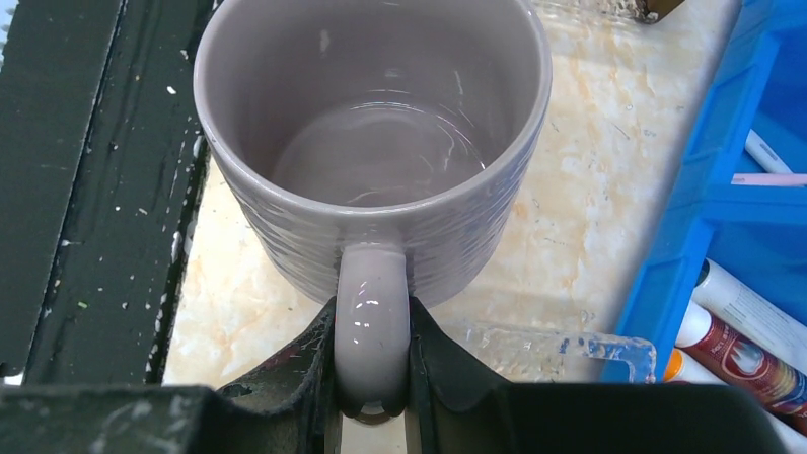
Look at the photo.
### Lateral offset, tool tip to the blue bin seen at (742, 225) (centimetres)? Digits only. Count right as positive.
21.2

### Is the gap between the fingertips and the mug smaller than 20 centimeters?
yes

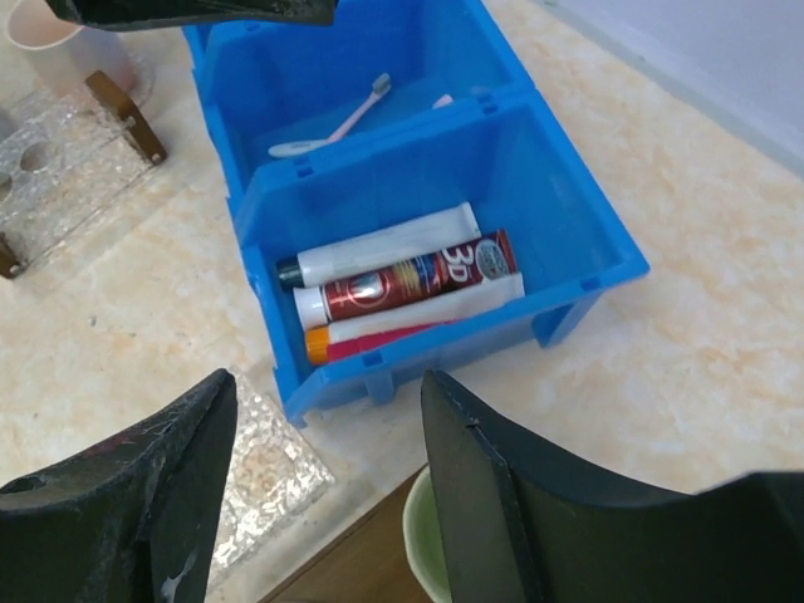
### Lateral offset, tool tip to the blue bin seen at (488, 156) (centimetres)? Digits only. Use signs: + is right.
11.3

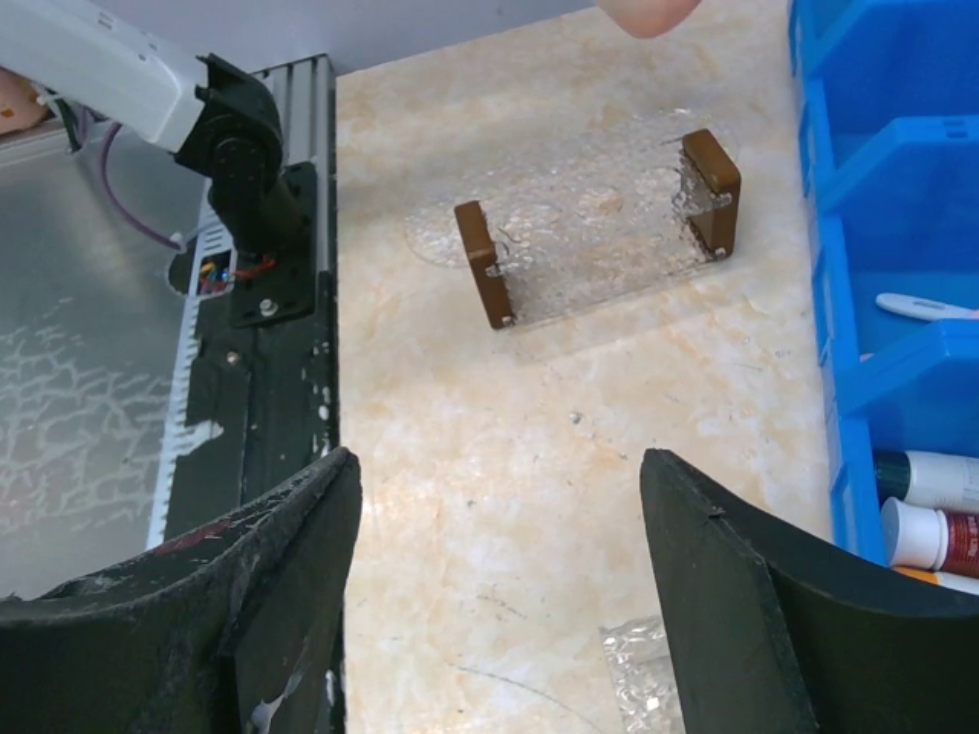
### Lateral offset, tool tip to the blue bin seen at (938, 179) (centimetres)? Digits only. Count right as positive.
25.5

